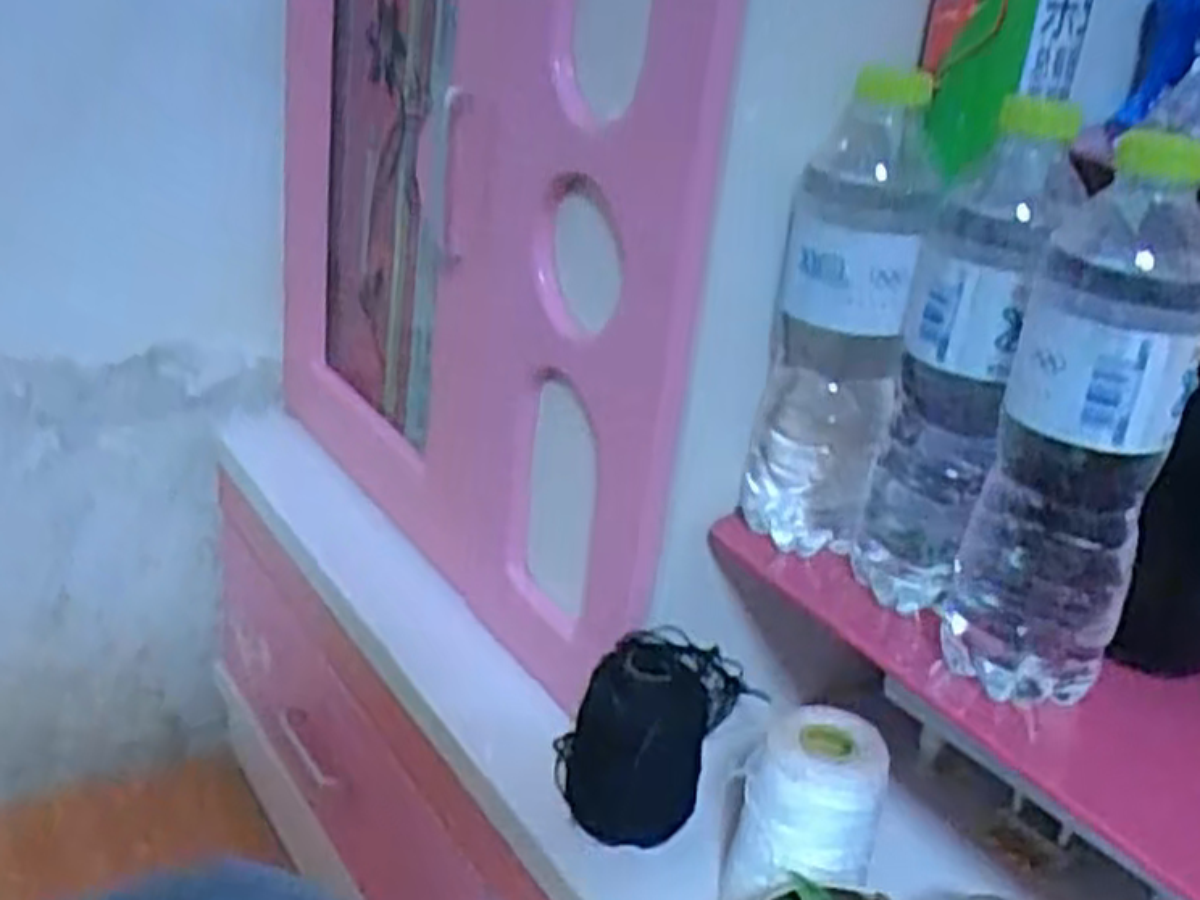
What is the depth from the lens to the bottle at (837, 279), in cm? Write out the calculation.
Opposite edges: (896, 68), (787, 552)
True span across the line of sight ≈ 22.6 cm
Span in the image = √((896 - 787)² + (552 - 68)²) = 496 px
Focal length ≈ 1190 px
Depth = focal length · true span / span in the image = 1190 · 22.6 / 496 = 54.2 cm
